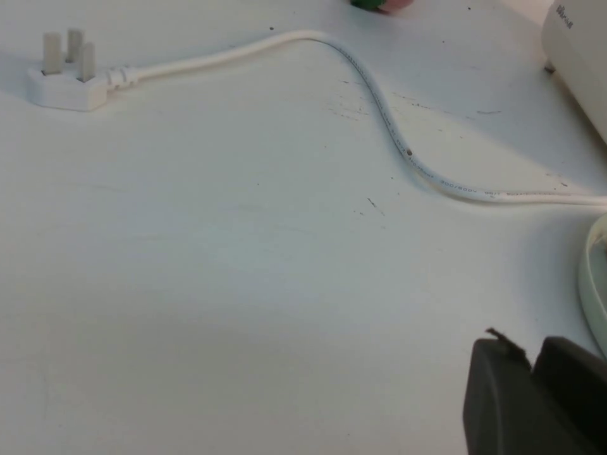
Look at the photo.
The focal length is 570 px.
(1) How far is the unconnected plug at pixel (x=64, y=82) from me, looking through this camera?
Solution: 29.1 centimeters
(2) depth of the spot at pixel (x=584, y=93)
Solution: 45.8 centimeters
(3) I'm checking: the spot at pixel (x=138, y=28) further than 90 centimeters from the camera? (Y/N)
Solution: N
